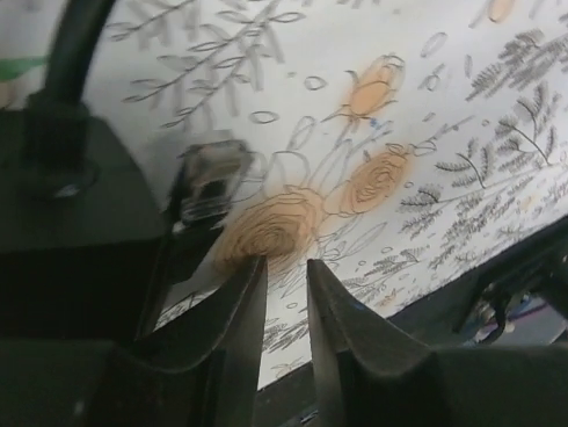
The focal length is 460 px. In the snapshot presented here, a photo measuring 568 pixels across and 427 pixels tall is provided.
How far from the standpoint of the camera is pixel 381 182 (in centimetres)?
15.9

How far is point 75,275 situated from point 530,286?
36.0 cm

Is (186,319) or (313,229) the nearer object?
(186,319)

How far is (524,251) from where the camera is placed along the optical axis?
312 millimetres

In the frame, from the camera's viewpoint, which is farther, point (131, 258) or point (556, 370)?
point (131, 258)

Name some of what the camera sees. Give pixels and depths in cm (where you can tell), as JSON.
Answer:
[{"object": "clear plug", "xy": [212, 176]}, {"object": "black block", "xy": [7, 222], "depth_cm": 5.8}, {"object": "thick black cable", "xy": [86, 12]}, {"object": "bench", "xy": [482, 70], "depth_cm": 14.8}]

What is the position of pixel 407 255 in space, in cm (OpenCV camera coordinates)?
(5.7, 2.0, 21.1)

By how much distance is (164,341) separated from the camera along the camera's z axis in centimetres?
7.9

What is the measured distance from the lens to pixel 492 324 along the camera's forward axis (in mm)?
372

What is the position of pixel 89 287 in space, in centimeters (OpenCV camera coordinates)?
(-2.8, 1.0, 6.5)

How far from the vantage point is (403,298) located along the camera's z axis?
0.246m

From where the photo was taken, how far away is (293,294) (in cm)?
17.7

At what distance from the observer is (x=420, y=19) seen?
118 millimetres

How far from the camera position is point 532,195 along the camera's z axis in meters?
0.247

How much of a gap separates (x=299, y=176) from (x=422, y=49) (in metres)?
0.049

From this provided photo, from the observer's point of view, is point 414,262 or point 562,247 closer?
point 414,262

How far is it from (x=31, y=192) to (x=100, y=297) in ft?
0.058

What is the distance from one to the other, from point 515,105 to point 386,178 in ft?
0.207
